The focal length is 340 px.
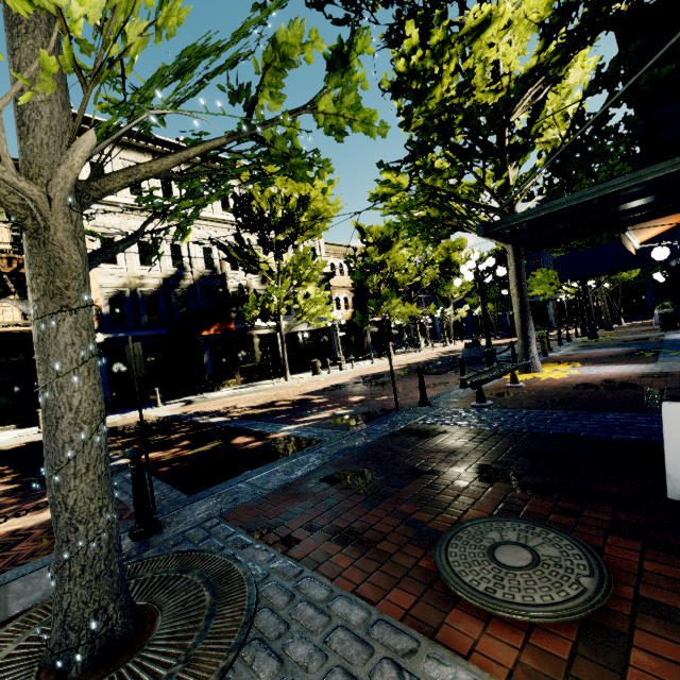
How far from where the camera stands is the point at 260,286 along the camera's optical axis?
22.4m

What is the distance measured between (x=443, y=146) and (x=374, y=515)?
23.8ft

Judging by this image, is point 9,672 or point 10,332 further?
point 10,332

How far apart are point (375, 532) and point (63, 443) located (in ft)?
7.86

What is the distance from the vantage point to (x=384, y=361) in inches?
907

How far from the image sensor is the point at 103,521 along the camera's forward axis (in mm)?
2076

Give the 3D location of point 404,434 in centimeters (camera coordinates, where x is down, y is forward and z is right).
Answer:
(158, 572, 108)

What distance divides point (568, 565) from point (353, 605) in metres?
1.39

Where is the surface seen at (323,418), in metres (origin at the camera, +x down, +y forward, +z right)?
(1.96, 8.52, -0.41)

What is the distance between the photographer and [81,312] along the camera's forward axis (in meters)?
2.12

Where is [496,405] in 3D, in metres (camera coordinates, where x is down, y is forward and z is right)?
(1.30, 6.77, 3.12)

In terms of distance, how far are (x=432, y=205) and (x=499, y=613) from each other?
395 inches

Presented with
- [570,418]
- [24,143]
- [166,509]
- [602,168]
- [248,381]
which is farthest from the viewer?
[248,381]

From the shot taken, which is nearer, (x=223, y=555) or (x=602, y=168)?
(x=223, y=555)

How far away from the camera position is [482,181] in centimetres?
796

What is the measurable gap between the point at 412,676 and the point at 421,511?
5.24ft

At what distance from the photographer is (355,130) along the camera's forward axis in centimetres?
298

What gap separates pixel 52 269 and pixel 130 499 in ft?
13.5

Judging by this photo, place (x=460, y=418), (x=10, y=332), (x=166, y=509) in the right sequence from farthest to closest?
(x=10, y=332), (x=460, y=418), (x=166, y=509)

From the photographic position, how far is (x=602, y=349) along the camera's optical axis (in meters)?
12.9

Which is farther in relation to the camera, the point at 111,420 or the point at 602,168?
the point at 111,420

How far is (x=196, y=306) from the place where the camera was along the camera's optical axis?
1955 centimetres

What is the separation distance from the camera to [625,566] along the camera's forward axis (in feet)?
7.06
